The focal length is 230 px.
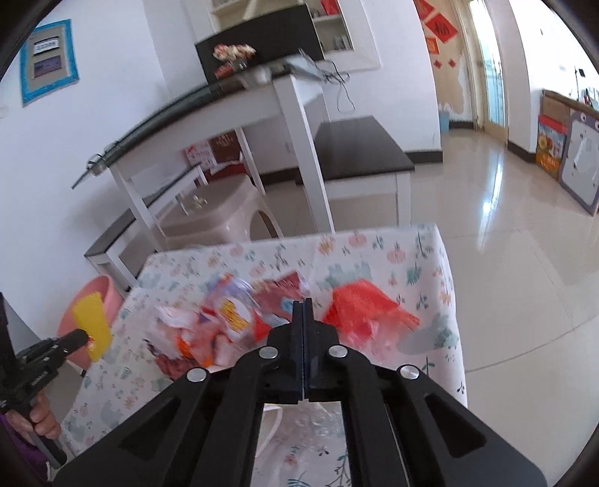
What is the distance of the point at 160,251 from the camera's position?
28.87 inches

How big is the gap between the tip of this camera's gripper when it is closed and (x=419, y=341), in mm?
128

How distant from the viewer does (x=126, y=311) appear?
0.313m

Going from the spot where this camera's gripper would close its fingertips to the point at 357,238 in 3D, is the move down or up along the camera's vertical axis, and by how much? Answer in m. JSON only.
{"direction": "up", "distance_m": 0.047}

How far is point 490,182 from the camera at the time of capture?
3.769 ft

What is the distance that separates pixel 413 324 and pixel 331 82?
60.20 inches

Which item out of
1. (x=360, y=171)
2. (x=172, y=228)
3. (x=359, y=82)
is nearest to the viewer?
(x=360, y=171)

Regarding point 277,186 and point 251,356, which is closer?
point 251,356

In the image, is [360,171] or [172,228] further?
[172,228]

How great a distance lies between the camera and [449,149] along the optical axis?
65.82 inches

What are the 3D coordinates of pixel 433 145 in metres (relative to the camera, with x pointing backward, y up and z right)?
(-1.405, 0.767, 1.009)

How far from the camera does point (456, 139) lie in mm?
1857

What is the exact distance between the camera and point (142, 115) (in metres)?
1.147

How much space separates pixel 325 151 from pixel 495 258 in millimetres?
864

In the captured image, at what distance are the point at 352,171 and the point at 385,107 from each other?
1146 millimetres

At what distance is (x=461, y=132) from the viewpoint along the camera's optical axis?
201.3 centimetres

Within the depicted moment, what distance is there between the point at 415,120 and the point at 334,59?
2.329 ft

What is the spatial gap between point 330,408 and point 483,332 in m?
0.731

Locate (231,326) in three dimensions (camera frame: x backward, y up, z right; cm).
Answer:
(-16.9, -6.3, -5.3)

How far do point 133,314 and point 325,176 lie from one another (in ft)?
1.739

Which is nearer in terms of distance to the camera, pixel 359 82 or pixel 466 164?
pixel 359 82

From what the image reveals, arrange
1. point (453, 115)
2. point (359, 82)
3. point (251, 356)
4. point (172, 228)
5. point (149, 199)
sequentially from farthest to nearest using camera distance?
point (453, 115)
point (359, 82)
point (149, 199)
point (172, 228)
point (251, 356)

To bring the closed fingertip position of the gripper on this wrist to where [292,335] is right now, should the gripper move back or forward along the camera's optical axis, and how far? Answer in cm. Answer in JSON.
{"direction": "back", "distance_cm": 3.5}

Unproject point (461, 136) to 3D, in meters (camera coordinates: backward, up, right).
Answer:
(-1.919, 1.250, 1.826)

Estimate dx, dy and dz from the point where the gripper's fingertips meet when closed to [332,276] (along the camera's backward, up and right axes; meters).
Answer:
(-0.141, 0.001, 0.037)

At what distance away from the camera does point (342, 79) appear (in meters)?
1.192

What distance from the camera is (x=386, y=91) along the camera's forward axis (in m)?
1.216
